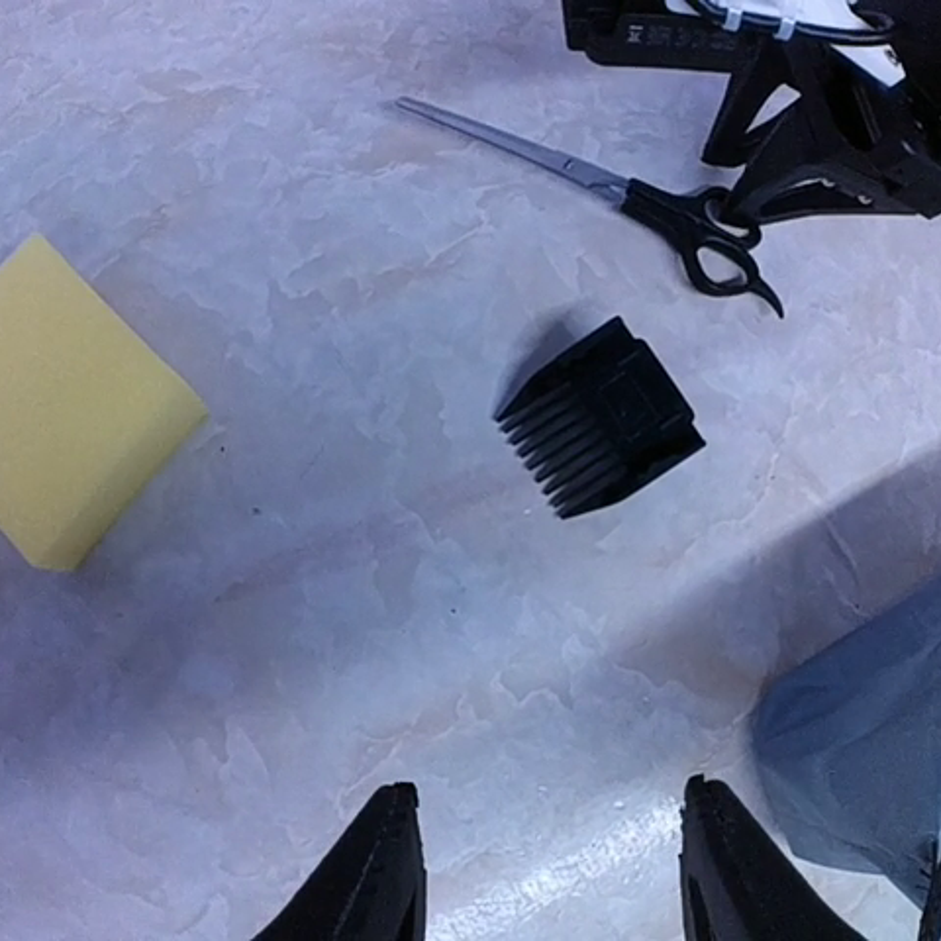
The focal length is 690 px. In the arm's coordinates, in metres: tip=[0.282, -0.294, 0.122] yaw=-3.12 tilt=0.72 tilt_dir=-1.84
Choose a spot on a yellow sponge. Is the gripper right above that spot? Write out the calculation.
Yellow sponge: pixel (46, 402)
Where the gripper would land: (459, 722)
Error right in the picture ≈ -0.127 m
Error up in the picture ≈ 0.088 m
Picture right, in the arm's axes = (cos(yaw), sin(yaw)) = (cos(-3.12), sin(-3.12)) = (-1.000, -0.022)
Picture up, in the arm's axes = (-sin(yaw), cos(yaw)) = (0.022, -1.000)
Move = error right × picture right + error up × picture up = -0.127 × (-1.000, -0.022) + 0.088 × (0.022, -1.000) = (0.129, -0.085) m
New position = tip + move = (0.282, -0.294) + (0.129, -0.085) = (0.411, -0.379) m
Distance to move = √(0.129² + (-0.085)²) = 0.154 m
Lined up (within 0.02 m)? 0.154 ≥ 0.02, so no
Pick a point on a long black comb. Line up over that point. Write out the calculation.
Long black comb: pixel (600, 422)
Where the gripper would land: (459, 722)
Error right in the picture ≈ 0.044 m
Error up in the picture ≈ 0.094 m
Picture right, in the arm's axes = (cos(yaw), sin(yaw)) = (cos(-3.12), sin(-3.12)) = (-1.000, -0.022)
Picture up, in the arm's axes = (-sin(yaw), cos(yaw)) = (0.022, -1.000)
Move = error right × picture right + error up × picture up = 0.044 × (-1.000, -0.022) + 0.094 × (0.022, -1.000) = (-0.042, -0.095) m
New position = tip + move = (0.282, -0.294) + (-0.042, -0.095) = (0.240, -0.389) m
Distance to move = √((-0.042)² + (-0.095)²) = 0.104 m
Lined up already (within 0.02 m)? 0.104 ≥ 0.02, so no
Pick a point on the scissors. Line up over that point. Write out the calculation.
Scissors: pixel (683, 220)
Where the gripper would land: (459, 722)
Error right in the picture ≈ 0.085 m
Error up in the picture ≈ 0.181 m
Picture right, in the arm's axes = (cos(yaw), sin(yaw)) = (cos(-3.12), sin(-3.12)) = (-1.000, -0.022)
Picture up, in the arm's axes = (-sin(yaw), cos(yaw)) = (0.022, -1.000)
Move = error right × picture right + error up × picture up = 0.085 × (-1.000, -0.022) + 0.181 × (0.022, -1.000) = (-0.081, -0.183) m
New position = tip + move = (0.282, -0.294) + (-0.081, -0.183) = (0.201, -0.477) m
Distance to move = √((-0.081)² + (-0.183)²) = 0.200 m
Lined up already (within 0.02 m)? 0.200 ≥ 0.02, so no
